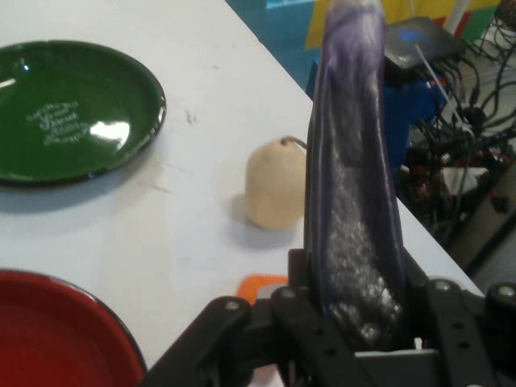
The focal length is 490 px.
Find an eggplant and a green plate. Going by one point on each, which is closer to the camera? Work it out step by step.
Eggplant: at (353, 243), depth: about 15.8 cm
Green plate: at (83, 106), depth: about 53.6 cm
Depths: 15.8 < 53.6
Answer: eggplant
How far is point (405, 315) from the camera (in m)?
0.149
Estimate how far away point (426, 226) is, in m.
0.859
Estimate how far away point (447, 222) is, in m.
0.802
